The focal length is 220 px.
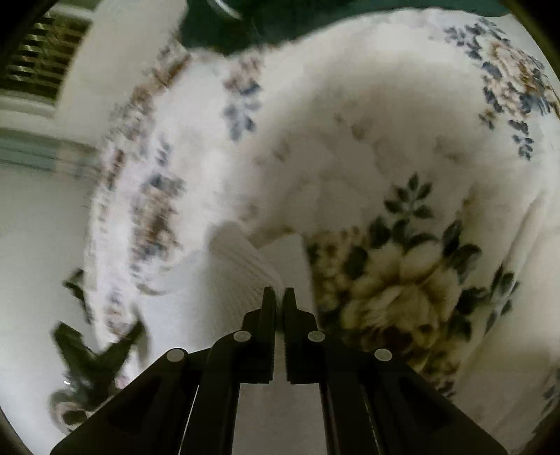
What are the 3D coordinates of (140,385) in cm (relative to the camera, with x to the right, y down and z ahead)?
(-4.3, 4.9, 4.6)

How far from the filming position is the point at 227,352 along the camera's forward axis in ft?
0.215

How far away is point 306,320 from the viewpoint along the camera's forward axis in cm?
8.6

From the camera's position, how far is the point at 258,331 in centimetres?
8.1

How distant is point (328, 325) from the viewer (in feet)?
0.569

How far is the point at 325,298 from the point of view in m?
0.179

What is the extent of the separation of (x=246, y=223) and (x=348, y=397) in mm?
218

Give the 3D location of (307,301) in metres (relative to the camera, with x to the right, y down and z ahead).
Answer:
(0.028, 0.059, 0.178)

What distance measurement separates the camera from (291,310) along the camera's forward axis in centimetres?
9.3

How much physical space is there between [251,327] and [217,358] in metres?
0.026

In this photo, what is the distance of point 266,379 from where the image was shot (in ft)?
0.214

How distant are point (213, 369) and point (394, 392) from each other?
0.057m

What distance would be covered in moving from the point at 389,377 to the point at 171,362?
72 mm

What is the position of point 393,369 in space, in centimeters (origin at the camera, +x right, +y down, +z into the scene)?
(3.9, 4.5, 5.2)

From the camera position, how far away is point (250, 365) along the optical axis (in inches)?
2.60

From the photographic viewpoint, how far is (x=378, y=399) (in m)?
0.046
